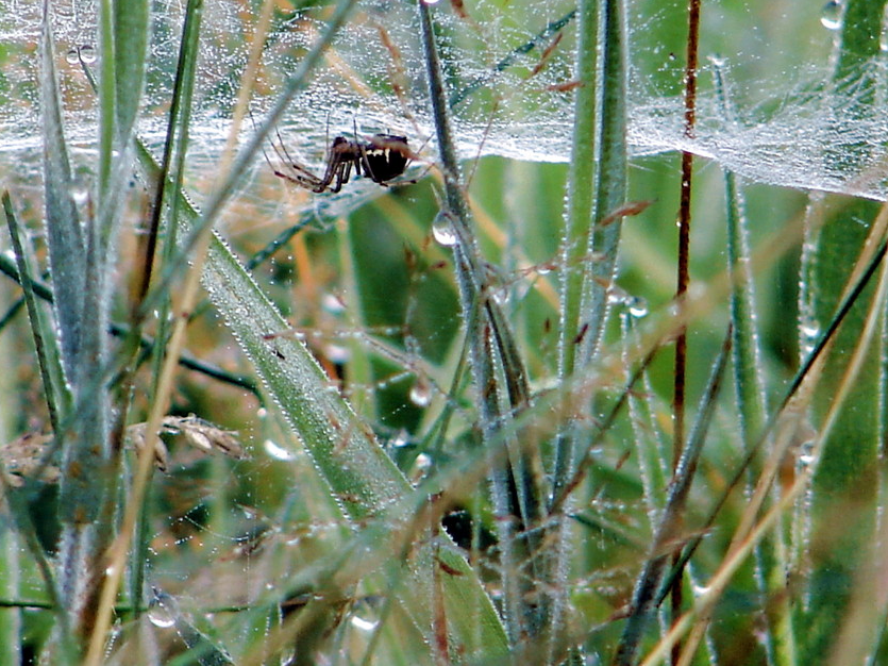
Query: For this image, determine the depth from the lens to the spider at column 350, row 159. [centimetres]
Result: 11.5 cm
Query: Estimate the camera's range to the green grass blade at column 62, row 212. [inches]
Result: 3.4 in
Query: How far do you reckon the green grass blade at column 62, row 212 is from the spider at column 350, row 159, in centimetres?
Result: 3.4 cm
